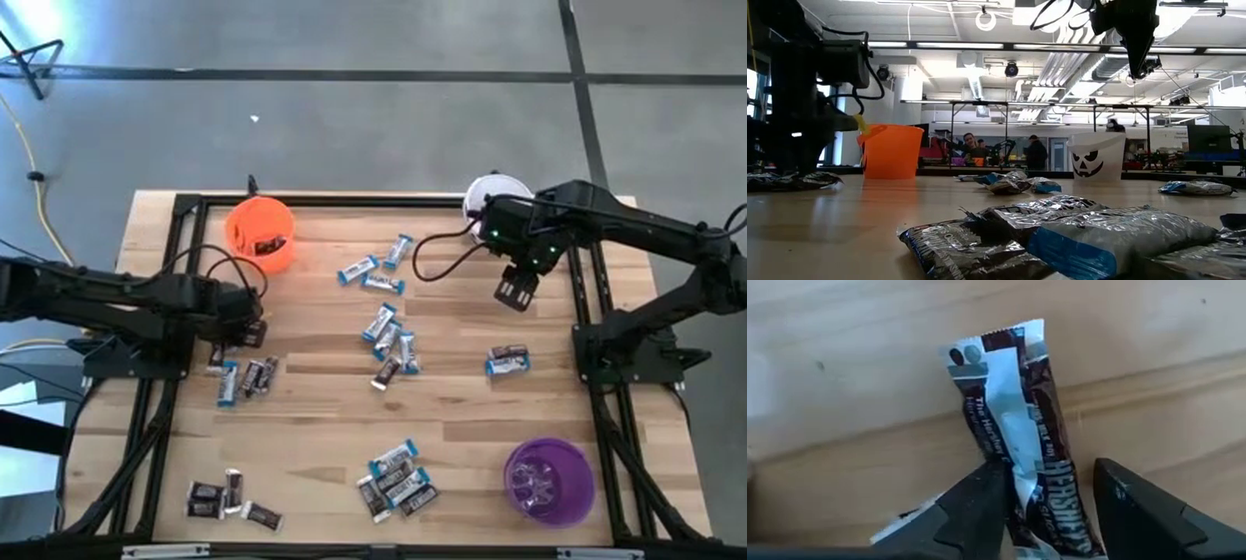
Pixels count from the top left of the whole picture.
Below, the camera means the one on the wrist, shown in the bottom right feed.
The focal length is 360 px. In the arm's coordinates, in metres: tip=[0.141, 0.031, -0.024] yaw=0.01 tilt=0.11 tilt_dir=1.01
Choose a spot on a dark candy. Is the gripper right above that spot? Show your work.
Dark candy: pixel (1035, 461)
Where the gripper would land: (1053, 476)
Offset right in the picture: about -0.007 m
Offset up in the picture: about 0.011 m
Picture right, in the arm's axes = (cos(yaw), sin(yaw)) = (cos(0.01), sin(0.01)) = (1.000, 0.010)
Picture up, in the arm's axes = (-sin(yaw), cos(yaw)) = (-0.010, 1.000)
Move = offset right * picture right + offset up * picture up = -0.007 * (1.000, 0.010) + 0.011 * (-0.010, 1.000) = (-0.007, 0.011) m
Goal = tip + move = (0.141, 0.031) + (-0.007, 0.011) = (0.134, 0.042) m
Length of the move = sqrt((-0.007)^2 + 0.011^2) = 0.013 m
Lined up (within 0.02 m)? 0.013 < 0.02, so yes
